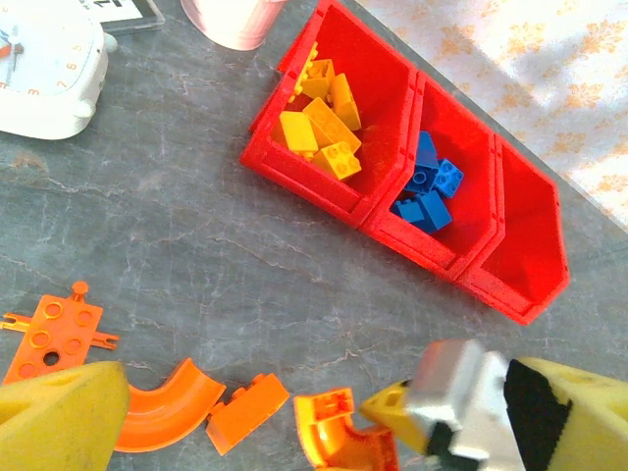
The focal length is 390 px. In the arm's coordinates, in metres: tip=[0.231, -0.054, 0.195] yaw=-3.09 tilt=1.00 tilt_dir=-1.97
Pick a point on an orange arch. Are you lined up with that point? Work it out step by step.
Orange arch: at (164, 414)
Where the gripper would land if lowered vertically: (157, 393)
Gap right in the picture ≈ 0.006 m
Gap up in the picture ≈ -0.011 m
Picture right, in the arm's axes = (cos(yaw), sin(yaw)) = (cos(-3.09), sin(-3.09)) = (-0.999, -0.052)
Picture up, in the arm's axes = (-sin(yaw), cos(yaw)) = (0.052, -0.999)
Move = gap right × picture right + gap up × picture up = 0.006 × (-0.999, -0.052) + (-0.011) × (0.052, -0.999) = (-0.007, 0.011) m
Goal = tip + move = (0.231, -0.054) + (-0.007, 0.011) = (0.224, -0.043) m
Distance to move = √((-0.007)² + 0.011²) = 0.013 m
Lined up (within 0.02 m)? 0.013 < 0.02, so yes
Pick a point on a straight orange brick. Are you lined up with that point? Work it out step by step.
Straight orange brick: at (251, 406)
Where the gripper would land if lowered vertically: (157, 393)
Gap right in the picture ≈ 0.057 m
Gap up in the picture ≈ -0.008 m
Picture right, in the arm's axes = (cos(yaw), sin(yaw)) = (cos(-3.09), sin(-3.09)) = (-0.999, -0.052)
Picture up, in the arm's axes = (-sin(yaw), cos(yaw)) = (0.052, -0.999)
Move = gap right × picture right + gap up × picture up = 0.057 × (-0.999, -0.052) + (-0.008) × (0.052, -0.999) = (-0.057, 0.005) m
Goal = tip + move = (0.231, -0.054) + (-0.057, 0.005) = (0.174, -0.049) m
Distance to move = √((-0.057)² + 0.005²) = 0.057 m
Lined up (within 0.02 m)? 0.057 ≥ 0.02, so no
